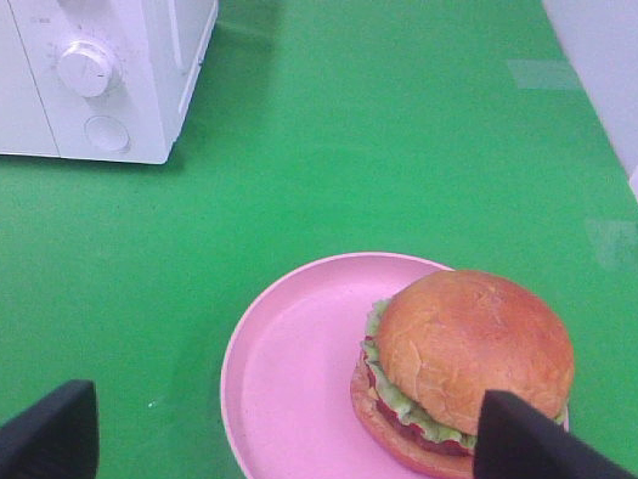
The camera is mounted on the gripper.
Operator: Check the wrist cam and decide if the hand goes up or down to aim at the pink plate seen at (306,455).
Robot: Down.
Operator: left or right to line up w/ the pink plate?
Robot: Right.
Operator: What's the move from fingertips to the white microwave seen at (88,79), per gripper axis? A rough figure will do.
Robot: Left: 6 in, up: 2 in and forward: 14 in.
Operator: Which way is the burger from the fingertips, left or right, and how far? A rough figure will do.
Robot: Right: 4 in.
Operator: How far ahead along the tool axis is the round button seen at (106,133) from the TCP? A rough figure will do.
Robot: 16 in.
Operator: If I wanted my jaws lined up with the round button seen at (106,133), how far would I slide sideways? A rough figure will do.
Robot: Left: 6 in.
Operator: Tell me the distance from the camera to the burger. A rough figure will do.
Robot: 13 in.
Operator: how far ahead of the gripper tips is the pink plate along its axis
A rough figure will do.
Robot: 8 in.
